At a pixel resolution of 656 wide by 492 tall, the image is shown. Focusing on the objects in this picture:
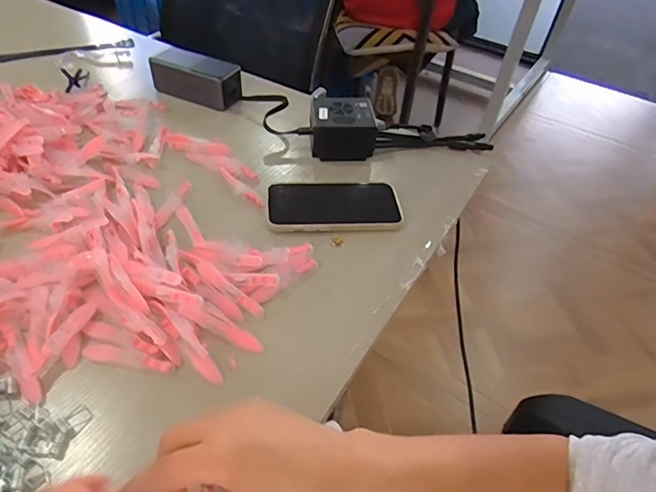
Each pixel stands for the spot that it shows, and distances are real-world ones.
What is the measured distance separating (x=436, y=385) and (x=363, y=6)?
1.206 metres

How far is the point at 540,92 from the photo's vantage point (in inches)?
97.48

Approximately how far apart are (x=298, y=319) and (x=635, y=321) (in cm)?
138.2

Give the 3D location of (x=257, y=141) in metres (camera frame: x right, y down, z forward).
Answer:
(-0.091, -0.133, 0.584)

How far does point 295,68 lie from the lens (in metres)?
1.685

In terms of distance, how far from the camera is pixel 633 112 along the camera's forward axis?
2379 millimetres

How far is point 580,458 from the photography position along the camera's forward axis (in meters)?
0.319

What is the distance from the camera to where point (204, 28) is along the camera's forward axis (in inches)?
64.68

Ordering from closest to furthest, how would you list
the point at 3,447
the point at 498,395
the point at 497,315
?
the point at 3,447 → the point at 498,395 → the point at 497,315

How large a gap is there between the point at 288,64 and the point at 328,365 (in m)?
1.517

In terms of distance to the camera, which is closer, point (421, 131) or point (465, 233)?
point (421, 131)

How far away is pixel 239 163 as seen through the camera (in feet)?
1.769

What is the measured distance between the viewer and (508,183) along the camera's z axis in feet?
5.880

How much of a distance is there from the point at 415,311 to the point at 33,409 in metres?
1.057

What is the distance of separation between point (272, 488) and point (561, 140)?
2338 millimetres

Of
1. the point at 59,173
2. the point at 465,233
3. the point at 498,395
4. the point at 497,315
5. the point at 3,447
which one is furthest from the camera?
the point at 465,233

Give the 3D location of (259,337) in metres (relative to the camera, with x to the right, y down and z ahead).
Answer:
(-0.059, 0.078, 0.391)

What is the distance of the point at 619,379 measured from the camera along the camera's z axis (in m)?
1.313

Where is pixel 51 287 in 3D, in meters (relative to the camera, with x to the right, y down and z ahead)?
(-0.242, 0.036, 0.390)

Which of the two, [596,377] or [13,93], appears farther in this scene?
[596,377]

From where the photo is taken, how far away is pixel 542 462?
0.324 metres

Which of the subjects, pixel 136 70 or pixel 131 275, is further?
pixel 136 70

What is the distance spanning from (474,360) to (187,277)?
104.5 centimetres
